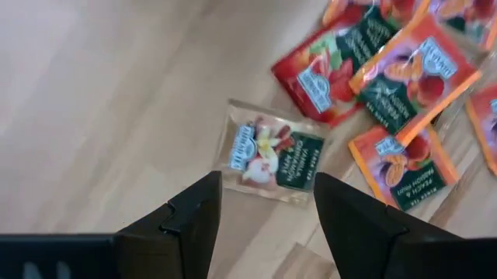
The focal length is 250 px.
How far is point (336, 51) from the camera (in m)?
0.178
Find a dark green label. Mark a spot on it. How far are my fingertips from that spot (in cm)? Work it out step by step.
Where the fingertips would meet: pixel (273, 185), depth ~ 11.0 cm
Dark green label: pixel (299, 157), depth ~ 19.0 cm
Forward = object depth - fingertip depth = 19.0 - 11.0 = 8.0 cm
Right of the fingertips ~ 2.7 cm
Down from the fingertips ~ -0.7 cm
Straight-line distance = sqrt(forward**2 + right**2 + down**2) = sqrt(8.0**2 + 2.7**2 + (-0.7)**2) = 8.5 cm
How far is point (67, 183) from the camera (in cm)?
17.6
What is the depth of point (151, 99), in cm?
17.4
